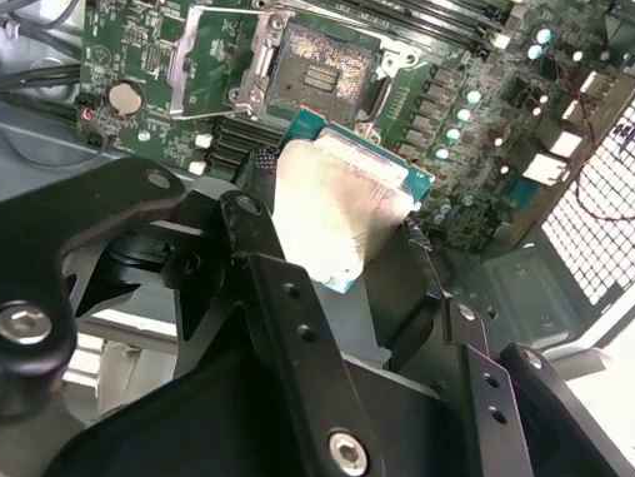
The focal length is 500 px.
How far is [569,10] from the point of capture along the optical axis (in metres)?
0.285

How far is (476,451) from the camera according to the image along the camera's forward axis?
2.95 inches

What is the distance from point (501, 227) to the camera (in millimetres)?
342

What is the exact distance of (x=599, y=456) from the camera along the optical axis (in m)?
0.090

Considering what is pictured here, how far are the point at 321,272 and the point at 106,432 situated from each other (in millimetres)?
108

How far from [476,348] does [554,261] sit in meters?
0.228

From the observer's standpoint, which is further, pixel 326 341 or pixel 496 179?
pixel 496 179

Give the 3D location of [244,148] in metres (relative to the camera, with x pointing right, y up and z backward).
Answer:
(-0.049, 0.060, -0.329)

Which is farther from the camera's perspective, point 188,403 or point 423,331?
point 423,331

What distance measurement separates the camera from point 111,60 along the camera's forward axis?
0.297m

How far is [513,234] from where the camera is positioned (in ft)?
1.134

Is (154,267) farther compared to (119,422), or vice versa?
(154,267)

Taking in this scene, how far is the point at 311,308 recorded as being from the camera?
85mm

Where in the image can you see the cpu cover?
(185, 54)

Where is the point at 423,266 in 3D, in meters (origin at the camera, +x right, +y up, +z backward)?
(0.028, -0.007, -0.135)

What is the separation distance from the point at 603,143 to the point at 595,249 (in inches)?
2.53

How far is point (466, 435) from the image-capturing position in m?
0.079
